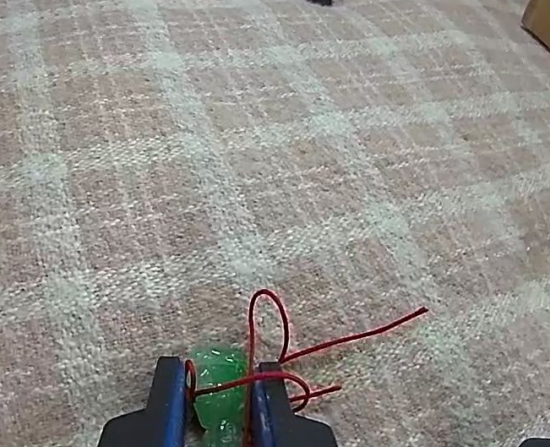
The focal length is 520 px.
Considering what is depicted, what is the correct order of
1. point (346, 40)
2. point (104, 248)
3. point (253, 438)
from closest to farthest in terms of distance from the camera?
point (253, 438) < point (104, 248) < point (346, 40)

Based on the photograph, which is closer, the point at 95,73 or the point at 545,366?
the point at 545,366

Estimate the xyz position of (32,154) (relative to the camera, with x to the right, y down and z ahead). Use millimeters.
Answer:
(-70, -21, 140)

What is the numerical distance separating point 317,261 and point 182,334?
4.3 centimetres

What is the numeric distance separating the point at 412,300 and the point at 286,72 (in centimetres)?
9.5

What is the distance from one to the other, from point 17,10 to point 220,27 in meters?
0.08

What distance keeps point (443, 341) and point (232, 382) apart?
6.3cm

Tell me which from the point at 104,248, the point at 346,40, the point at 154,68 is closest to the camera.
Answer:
the point at 104,248

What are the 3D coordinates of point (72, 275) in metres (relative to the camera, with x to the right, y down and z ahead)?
(-0.050, 0.013, 0.122)

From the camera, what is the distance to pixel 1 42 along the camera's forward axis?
164 millimetres

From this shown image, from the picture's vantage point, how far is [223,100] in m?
0.17

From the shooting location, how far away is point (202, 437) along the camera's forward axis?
0.11m

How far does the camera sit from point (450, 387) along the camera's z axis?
13.1cm

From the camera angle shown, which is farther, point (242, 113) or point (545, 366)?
point (242, 113)

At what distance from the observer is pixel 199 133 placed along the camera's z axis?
0.521ft

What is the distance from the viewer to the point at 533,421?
0.13 meters

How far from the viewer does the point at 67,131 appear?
0.483 ft

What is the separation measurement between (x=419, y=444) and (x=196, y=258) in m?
0.07

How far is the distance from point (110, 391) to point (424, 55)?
18.8 centimetres

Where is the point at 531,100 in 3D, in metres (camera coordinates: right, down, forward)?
(0.123, -0.058, 0.222)

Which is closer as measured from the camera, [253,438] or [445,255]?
[253,438]

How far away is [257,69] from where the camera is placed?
0.18 m

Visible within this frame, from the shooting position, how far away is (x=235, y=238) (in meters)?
0.14
